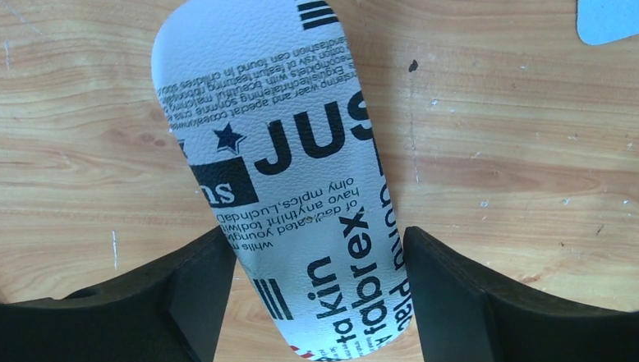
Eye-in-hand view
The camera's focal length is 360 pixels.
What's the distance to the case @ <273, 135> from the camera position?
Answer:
Approx. 106mm
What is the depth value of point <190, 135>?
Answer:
Approx. 104mm
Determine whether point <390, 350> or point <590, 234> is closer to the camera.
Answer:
Point <590, 234>
